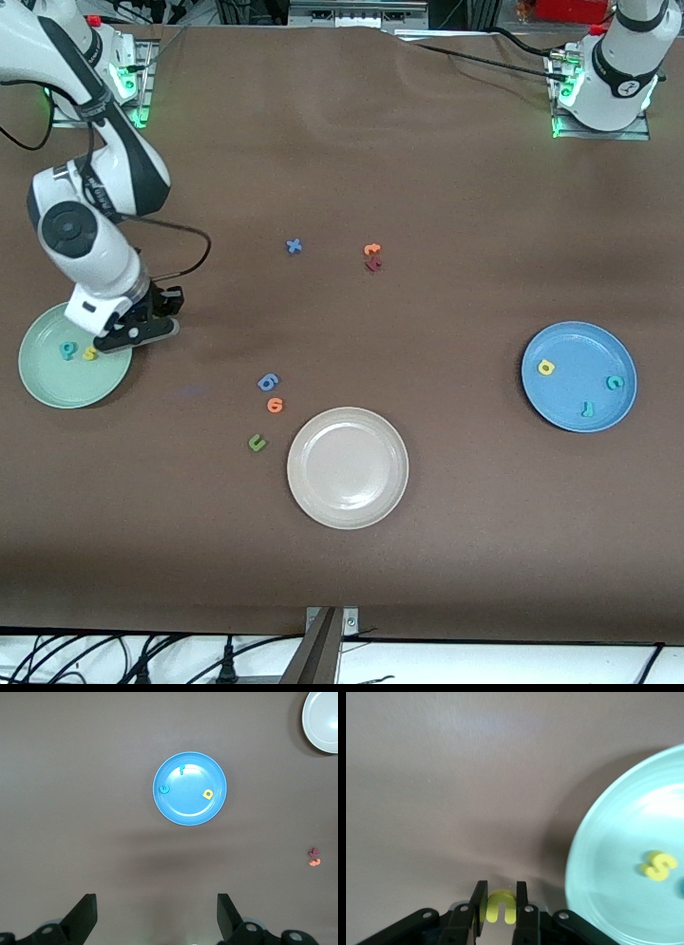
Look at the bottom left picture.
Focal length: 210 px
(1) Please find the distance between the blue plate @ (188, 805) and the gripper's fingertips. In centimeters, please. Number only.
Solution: 42.9
